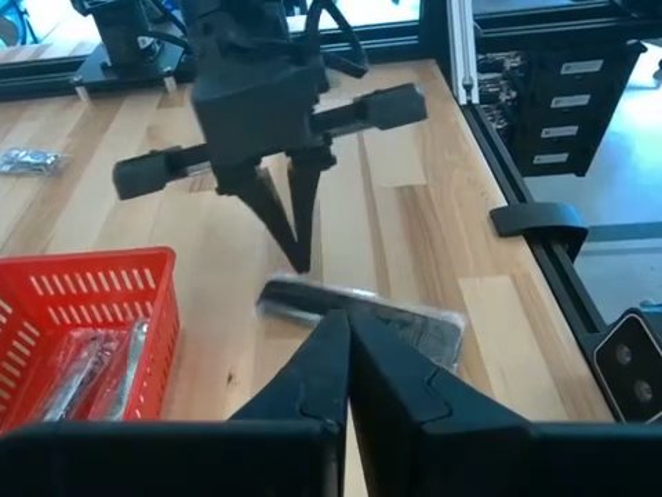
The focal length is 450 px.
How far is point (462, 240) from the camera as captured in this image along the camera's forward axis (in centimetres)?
32.0

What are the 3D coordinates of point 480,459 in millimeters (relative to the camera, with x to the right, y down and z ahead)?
(14, 20, 42)

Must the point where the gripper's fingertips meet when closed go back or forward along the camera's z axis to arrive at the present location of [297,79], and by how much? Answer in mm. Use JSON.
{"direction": "forward", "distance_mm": 86}

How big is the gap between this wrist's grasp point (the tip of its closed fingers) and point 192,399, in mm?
173

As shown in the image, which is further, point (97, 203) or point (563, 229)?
point (97, 203)

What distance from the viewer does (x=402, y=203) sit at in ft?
1.154

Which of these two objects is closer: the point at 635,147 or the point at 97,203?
the point at 97,203

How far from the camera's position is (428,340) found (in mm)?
258

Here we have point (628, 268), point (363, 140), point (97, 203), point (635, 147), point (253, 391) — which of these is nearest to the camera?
point (253, 391)

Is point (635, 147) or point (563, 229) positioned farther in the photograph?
point (635, 147)

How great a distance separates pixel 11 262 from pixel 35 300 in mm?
28

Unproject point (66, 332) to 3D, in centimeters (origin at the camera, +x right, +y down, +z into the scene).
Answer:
(-16.7, 5.3, 27.4)

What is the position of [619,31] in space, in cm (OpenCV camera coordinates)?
(32.6, -24.6, 51.7)

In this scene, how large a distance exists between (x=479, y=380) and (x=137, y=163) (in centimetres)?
22.5

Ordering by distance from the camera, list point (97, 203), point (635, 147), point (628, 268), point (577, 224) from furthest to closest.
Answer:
point (635, 147) → point (628, 268) → point (97, 203) → point (577, 224)

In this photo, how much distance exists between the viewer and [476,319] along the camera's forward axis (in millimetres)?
273

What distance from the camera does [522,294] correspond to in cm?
28.4

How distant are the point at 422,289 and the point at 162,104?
1.229 feet

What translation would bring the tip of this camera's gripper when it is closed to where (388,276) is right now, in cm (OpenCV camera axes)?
(3.3, -0.1, 19.1)

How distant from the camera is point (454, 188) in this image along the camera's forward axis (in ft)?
1.185

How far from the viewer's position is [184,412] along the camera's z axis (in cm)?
24.1

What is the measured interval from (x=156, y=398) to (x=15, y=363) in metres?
0.096

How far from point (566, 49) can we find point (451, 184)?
293 millimetres

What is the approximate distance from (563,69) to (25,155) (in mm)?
599

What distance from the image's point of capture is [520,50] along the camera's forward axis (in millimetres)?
525

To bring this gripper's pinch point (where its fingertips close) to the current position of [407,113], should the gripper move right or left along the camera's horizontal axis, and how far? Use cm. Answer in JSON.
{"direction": "right", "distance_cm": 3.8}

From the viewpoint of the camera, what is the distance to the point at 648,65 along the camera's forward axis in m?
2.291
